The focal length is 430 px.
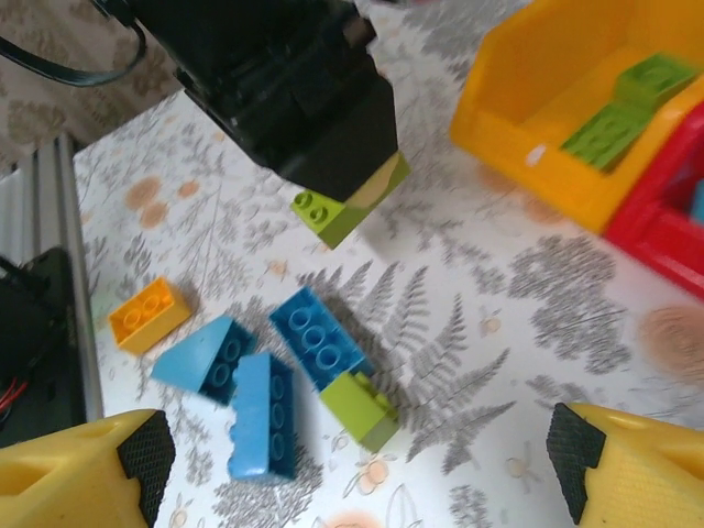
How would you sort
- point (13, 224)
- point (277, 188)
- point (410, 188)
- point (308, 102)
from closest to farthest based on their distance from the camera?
point (308, 102)
point (410, 188)
point (277, 188)
point (13, 224)

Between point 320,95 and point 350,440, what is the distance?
17.4cm

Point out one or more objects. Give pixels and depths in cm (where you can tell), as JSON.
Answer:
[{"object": "green brick", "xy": [362, 410], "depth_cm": 20.5}, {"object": "dark blue brick", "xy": [320, 336], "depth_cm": 25.1}, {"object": "yellow-orange bin", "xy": [517, 122]}]

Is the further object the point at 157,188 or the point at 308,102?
the point at 157,188

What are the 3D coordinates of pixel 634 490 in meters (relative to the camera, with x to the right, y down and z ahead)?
(0.044, 0.036, 0.068)

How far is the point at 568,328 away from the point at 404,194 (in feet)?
0.47

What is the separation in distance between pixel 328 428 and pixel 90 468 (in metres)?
0.18

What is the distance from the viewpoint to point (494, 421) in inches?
8.45

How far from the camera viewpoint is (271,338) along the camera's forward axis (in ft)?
0.92

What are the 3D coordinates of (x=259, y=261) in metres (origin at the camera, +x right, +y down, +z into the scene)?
(-0.071, -0.002, 0.319)

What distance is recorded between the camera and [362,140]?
182mm

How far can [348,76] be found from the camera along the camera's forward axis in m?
0.16

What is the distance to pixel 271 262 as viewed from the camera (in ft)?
1.03

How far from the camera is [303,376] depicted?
0.26m

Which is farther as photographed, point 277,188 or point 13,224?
point 13,224

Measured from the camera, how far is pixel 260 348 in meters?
0.28

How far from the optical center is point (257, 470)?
0.20m

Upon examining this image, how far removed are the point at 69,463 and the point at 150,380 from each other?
248 millimetres
